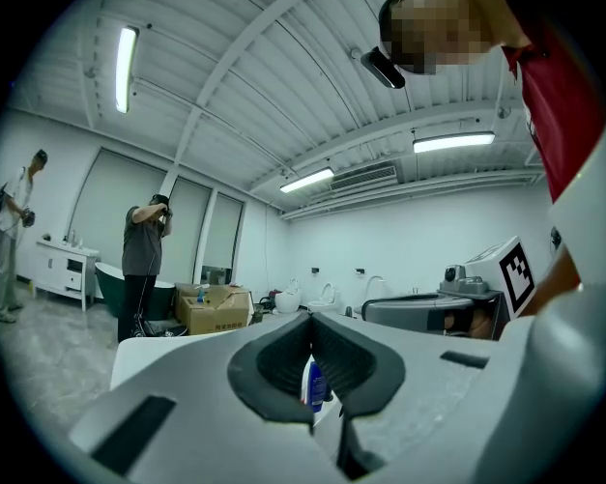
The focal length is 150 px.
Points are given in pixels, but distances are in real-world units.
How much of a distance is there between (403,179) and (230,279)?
458.6cm

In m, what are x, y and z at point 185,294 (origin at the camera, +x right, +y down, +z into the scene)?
(-1.729, 0.762, 1.751)

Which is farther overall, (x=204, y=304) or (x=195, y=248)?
(x=195, y=248)

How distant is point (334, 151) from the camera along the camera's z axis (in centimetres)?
205.1

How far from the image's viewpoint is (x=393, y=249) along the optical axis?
2.69 metres

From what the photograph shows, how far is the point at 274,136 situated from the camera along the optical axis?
201.6 cm

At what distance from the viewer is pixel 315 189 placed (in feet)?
11.43

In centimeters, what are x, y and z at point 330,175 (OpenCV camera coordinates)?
(46.4, -116.0, 238.1)

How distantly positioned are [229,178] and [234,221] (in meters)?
1.06

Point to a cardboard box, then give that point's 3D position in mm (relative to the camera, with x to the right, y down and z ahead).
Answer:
(214, 308), at (-1073, 802, 1525)

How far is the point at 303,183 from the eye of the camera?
8.723 ft

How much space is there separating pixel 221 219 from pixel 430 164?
4.59 m

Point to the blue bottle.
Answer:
[314, 383]

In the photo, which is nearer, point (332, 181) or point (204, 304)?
point (204, 304)

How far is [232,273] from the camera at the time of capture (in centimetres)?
328.1

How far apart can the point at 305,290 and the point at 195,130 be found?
163.15 inches

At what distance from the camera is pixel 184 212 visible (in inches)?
100.32

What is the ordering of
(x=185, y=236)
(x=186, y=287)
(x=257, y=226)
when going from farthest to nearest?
(x=257, y=226) > (x=185, y=236) > (x=186, y=287)

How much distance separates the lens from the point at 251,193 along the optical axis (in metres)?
3.46
